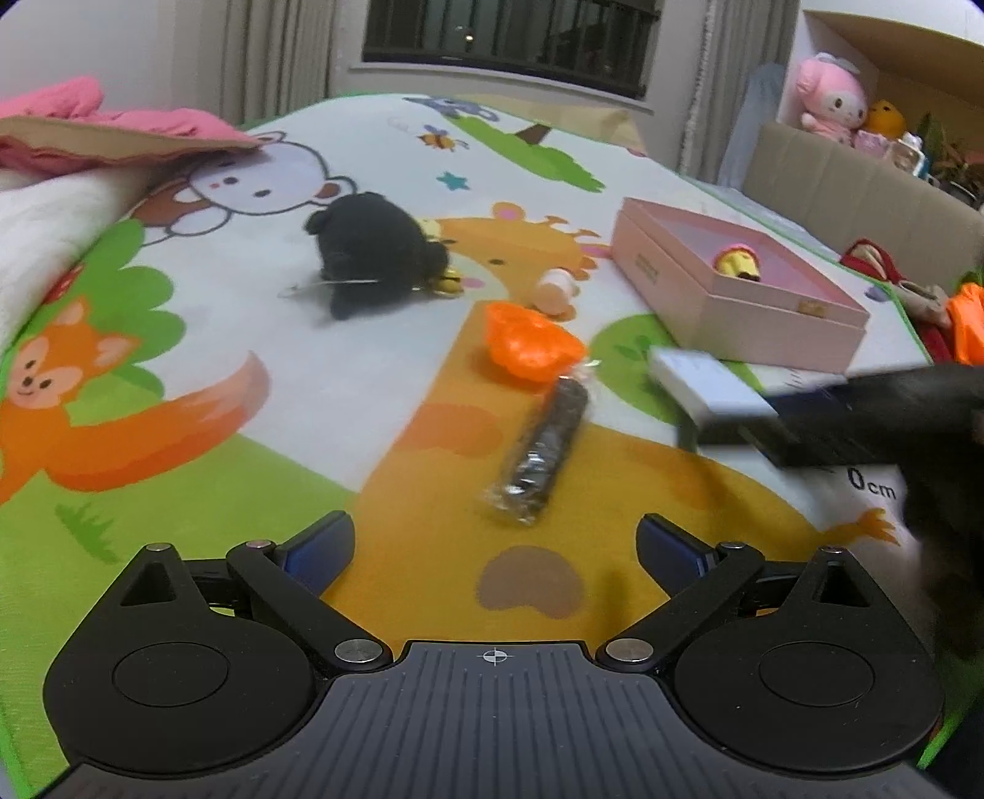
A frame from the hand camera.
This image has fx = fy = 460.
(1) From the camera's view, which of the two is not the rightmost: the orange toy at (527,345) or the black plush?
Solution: The black plush.
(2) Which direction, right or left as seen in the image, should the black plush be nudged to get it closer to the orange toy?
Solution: Right.
